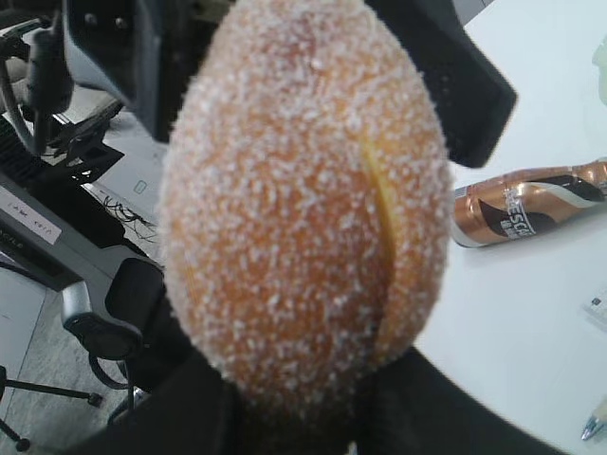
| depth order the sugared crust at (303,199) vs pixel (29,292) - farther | Pixel (29,292) |
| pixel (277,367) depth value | 73mm |
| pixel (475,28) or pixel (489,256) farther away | Pixel (475,28) |
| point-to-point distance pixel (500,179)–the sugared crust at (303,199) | 389mm |
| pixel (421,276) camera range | 76mm |
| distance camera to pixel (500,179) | 417mm |
